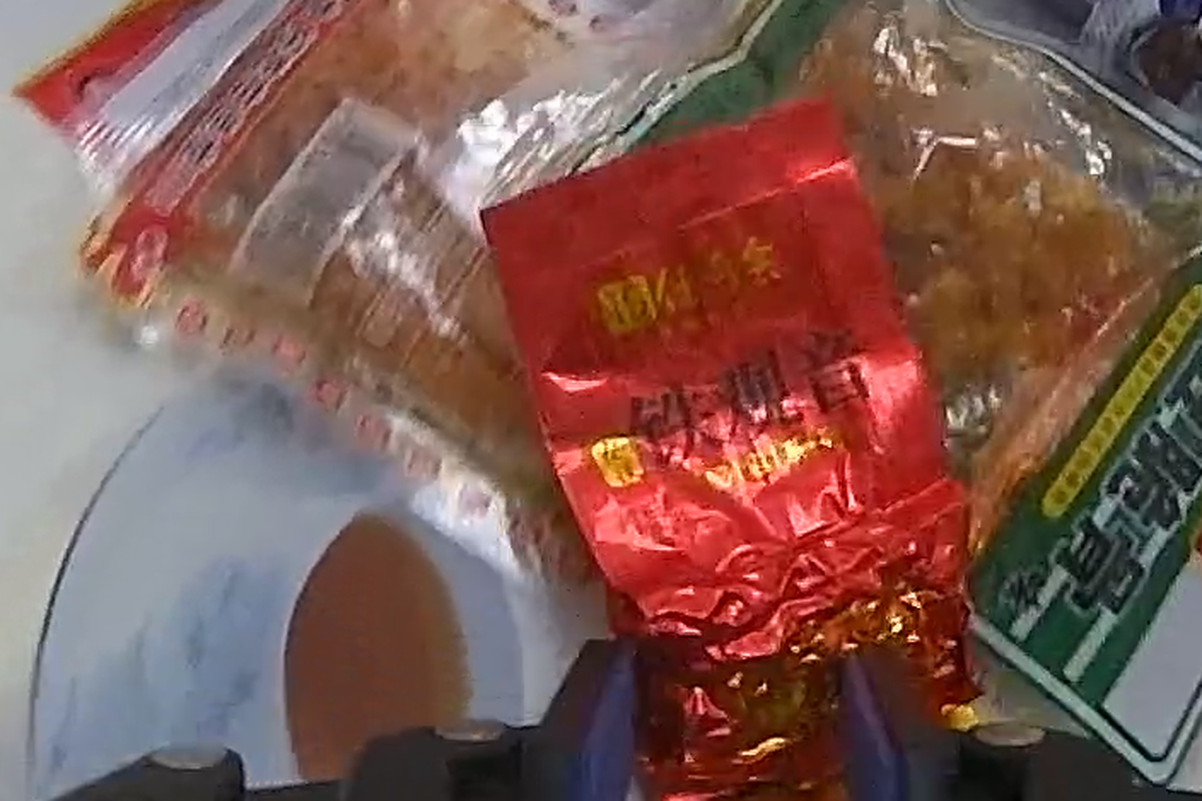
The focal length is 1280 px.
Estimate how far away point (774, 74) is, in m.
0.202
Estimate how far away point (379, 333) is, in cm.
18.6
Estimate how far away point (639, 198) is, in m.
0.175
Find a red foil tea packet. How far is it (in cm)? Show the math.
Pixel: (738, 410)
Endpoints: (588, 541), (941, 430)
Size in the image = sqrt((941 - 588)**2 + (541 - 430)**2) = 370 px
Real size ~ 4.9 cm
Depth = focal length * real size / size in the image = 1280 * 4.9 / 370 = 17.0 cm
